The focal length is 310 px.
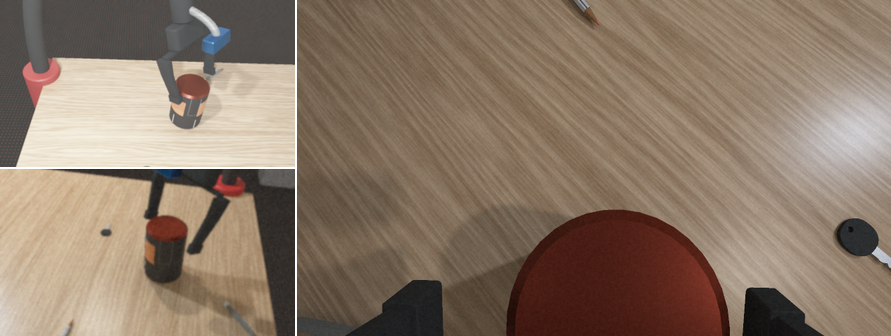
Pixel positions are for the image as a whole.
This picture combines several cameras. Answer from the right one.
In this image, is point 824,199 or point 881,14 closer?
point 824,199

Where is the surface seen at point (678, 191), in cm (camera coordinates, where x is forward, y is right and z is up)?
(21.9, 6.0, -1.7)

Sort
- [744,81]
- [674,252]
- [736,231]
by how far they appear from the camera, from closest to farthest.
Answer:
[674,252]
[736,231]
[744,81]

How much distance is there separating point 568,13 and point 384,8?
15.6cm

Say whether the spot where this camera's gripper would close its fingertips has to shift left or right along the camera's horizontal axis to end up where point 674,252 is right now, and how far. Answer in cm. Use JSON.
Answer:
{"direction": "right", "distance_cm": 2.7}

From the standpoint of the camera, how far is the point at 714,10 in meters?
0.25

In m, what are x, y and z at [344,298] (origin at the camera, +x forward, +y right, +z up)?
(0.208, -0.167, -0.088)

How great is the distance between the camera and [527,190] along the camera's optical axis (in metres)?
0.22

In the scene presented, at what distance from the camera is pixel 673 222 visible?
8.43 inches

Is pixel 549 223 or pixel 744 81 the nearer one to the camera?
pixel 549 223

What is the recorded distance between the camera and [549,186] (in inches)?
8.76

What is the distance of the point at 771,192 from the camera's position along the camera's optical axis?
21.7 cm

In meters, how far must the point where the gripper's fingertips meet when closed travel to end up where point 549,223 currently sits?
0.11

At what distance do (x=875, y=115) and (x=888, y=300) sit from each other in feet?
0.42

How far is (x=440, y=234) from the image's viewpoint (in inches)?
8.52

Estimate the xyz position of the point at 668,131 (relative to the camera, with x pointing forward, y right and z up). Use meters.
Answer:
(0.230, 0.055, 0.027)

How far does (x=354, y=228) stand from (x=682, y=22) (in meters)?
0.29

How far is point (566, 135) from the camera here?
23.1cm

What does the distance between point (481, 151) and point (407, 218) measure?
2.72 inches

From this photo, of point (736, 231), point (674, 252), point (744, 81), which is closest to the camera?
point (674, 252)

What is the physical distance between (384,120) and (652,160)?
20.6 cm

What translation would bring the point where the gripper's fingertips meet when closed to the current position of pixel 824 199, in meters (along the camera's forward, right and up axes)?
(0.103, 0.160, 0.033)

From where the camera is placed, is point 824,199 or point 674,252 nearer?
point 674,252

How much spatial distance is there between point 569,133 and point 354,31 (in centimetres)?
20.3

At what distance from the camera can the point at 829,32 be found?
0.24 metres

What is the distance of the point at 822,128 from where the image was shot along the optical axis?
0.23 m
